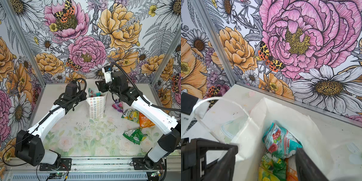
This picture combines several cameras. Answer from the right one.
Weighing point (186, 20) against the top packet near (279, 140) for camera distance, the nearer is the top packet near (279, 140).
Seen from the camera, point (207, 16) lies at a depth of 52.7 centimeters.
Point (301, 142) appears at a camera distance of 32.0 centimeters.
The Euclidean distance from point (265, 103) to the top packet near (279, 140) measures 13.2 centimeters.
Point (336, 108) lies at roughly 50.3 centimeters from the camera.
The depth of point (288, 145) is 32.2 centimeters.
